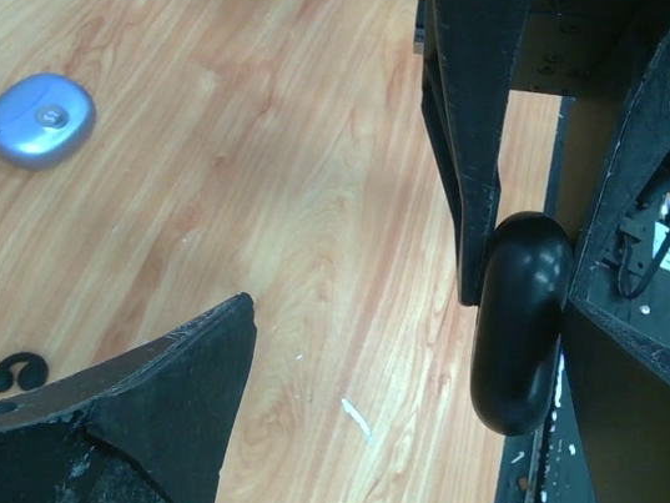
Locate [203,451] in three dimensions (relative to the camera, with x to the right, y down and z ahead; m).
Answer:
(-0.027, 0.042, 0.118)

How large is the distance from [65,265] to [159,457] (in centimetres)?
27.9

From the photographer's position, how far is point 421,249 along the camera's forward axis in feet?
1.357

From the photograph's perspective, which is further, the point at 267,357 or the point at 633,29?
the point at 267,357

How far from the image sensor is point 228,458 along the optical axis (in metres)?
0.330

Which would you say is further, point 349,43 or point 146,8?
point 349,43

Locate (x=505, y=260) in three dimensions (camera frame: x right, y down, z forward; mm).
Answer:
(48, 2, 147)

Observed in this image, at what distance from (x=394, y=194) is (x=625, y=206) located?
0.946ft

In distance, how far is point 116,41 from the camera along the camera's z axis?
0.404 metres

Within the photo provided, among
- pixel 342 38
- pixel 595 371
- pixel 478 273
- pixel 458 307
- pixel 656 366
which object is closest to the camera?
pixel 656 366

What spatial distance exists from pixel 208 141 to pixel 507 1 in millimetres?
314

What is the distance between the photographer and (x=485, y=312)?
0.500 feet

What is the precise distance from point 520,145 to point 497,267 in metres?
0.369

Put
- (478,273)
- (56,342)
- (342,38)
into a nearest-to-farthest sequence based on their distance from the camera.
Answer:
(478,273), (56,342), (342,38)

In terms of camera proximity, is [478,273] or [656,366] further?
[478,273]

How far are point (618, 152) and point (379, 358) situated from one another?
0.268 metres

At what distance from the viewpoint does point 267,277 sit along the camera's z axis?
1.228 ft

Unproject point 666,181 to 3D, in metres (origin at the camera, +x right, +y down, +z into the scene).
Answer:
(0.291, -0.062, 0.437)

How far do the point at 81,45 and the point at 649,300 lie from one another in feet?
1.634

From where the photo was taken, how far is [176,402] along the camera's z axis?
0.342 ft

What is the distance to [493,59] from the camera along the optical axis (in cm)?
12.1

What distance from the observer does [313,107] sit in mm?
431

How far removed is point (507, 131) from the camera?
0.481 metres
